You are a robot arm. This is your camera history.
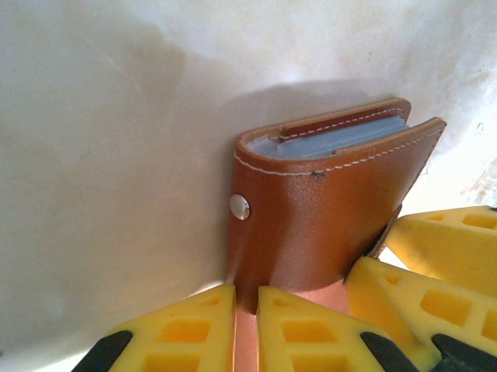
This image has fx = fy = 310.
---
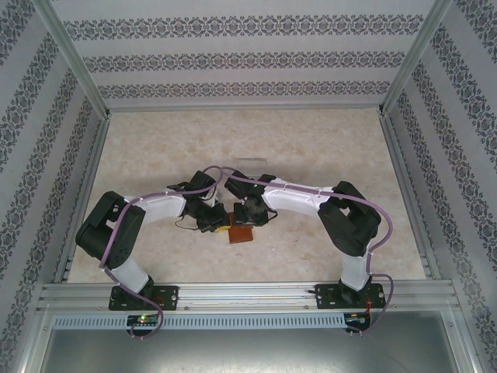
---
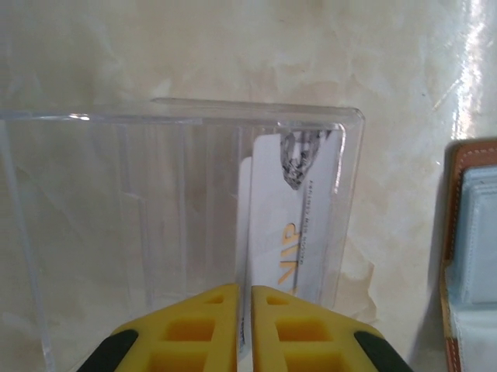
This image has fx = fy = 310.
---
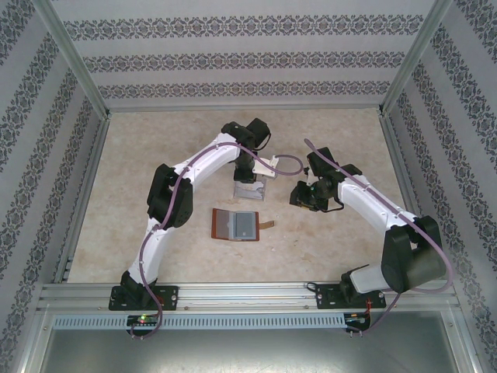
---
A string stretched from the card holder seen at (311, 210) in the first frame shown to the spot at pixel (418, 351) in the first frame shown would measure 3.8 centimeters.
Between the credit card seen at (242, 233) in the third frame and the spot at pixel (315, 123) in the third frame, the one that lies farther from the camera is the spot at pixel (315, 123) in the third frame.
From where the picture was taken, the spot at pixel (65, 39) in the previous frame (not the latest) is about 13.6 centimeters away.
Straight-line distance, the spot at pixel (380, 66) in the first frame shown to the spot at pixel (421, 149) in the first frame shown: 2.9 centimeters.
